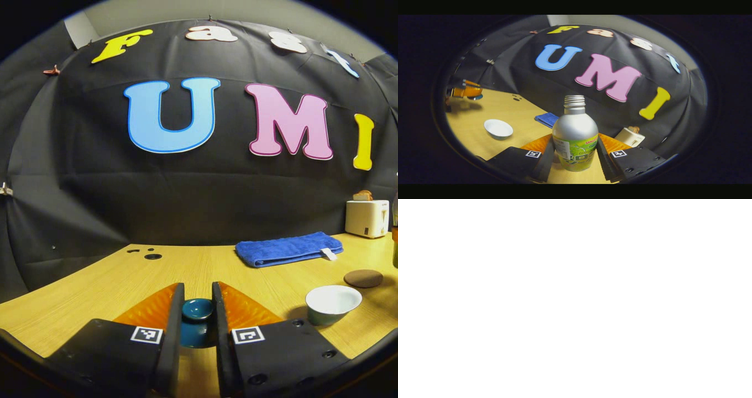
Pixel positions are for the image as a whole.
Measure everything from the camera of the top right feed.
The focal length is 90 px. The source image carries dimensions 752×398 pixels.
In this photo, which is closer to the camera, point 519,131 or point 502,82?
point 519,131

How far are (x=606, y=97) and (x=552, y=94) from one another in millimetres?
365

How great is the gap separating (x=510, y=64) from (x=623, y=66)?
797 millimetres

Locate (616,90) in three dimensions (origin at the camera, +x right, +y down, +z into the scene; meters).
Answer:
(0.254, -0.077, 0.507)

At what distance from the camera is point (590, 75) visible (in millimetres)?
533

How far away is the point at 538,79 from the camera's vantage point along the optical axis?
23.12 inches

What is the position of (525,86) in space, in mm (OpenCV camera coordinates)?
(-379, -138, 588)

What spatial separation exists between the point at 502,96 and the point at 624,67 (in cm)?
84.3

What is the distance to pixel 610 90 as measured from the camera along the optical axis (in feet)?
1.69

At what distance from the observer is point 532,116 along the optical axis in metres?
0.43

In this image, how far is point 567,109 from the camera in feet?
0.37

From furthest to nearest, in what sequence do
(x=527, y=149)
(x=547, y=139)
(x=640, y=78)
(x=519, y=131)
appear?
(x=640, y=78) > (x=519, y=131) > (x=547, y=139) > (x=527, y=149)

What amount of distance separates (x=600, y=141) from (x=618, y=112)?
18.78 inches

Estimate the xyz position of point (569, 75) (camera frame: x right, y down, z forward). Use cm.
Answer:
(-4.2, -19.6, 55.9)

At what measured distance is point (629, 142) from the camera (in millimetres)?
394

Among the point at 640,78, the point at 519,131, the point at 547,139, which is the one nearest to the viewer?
the point at 547,139

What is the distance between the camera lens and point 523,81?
566 mm

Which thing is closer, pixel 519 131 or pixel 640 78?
pixel 519 131

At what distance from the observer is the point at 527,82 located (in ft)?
1.90

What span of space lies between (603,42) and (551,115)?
69.0 centimetres

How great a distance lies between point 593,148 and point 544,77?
0.61 meters

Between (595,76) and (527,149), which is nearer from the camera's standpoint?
(527,149)

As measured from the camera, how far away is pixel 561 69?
55.6 centimetres
